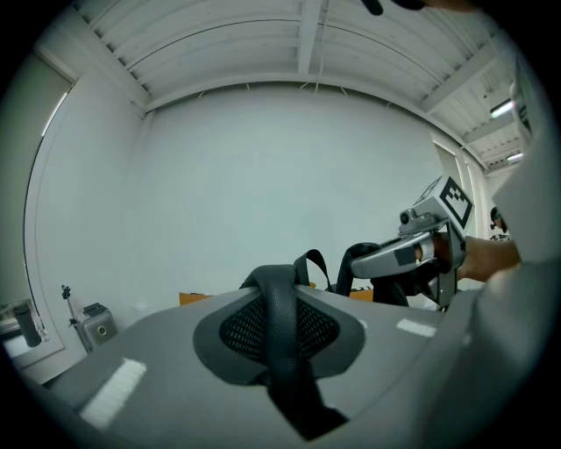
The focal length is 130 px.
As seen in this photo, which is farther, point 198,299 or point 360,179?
point 360,179

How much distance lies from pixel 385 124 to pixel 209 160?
6.474ft

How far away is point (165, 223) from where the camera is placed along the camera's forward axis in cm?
99.0

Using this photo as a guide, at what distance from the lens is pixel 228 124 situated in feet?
3.468

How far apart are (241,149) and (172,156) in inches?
29.43

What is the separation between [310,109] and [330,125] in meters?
0.280

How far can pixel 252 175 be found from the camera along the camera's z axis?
3.379 feet

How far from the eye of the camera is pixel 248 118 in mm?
1064

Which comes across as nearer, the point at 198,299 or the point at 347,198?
the point at 198,299

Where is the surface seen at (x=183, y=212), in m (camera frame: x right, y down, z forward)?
(-0.833, -0.091, 1.002)

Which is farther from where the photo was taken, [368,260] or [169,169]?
[169,169]

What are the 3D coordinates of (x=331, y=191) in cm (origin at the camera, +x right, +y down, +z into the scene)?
(43.2, -26.1, 103.6)

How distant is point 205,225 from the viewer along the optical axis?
1001 mm

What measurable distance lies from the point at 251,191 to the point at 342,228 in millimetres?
795

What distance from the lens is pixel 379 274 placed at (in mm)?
121

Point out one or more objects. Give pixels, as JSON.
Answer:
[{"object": "black mesh strap", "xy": [282, 317]}]

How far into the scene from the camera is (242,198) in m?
1.018

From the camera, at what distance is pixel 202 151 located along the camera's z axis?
1037mm
